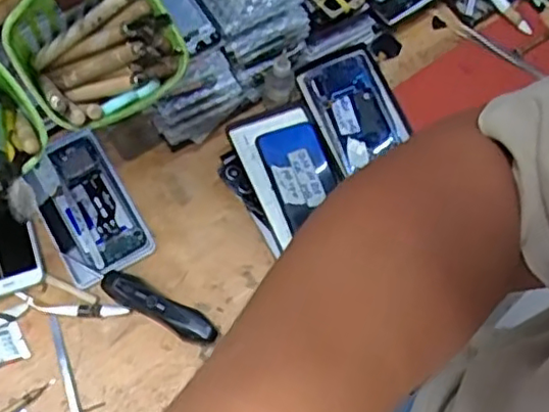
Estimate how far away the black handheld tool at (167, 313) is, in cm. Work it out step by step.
Edge pixels: (103, 276), (217, 339)
Physical size across the line of sight: about 14.5 cm
Apparent size = sqrt((217 - 103)^2 + (339 - 276)^2) = 130 px
Focal length: about 650 px
Depth = focal length * physical size / apparent size = 650 * 14.5 / 130 = 72.5 cm
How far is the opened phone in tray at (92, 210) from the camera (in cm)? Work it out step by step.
Edge pixels: (53, 140), (123, 270)
Physical size across the line of sight: about 17.2 cm
Apparent size = sqrt((123 - 53)^2 + (270 - 140)^2) = 148 px
Depth = focal length * physical size / apparent size = 650 * 17.2 / 148 = 75.5 cm
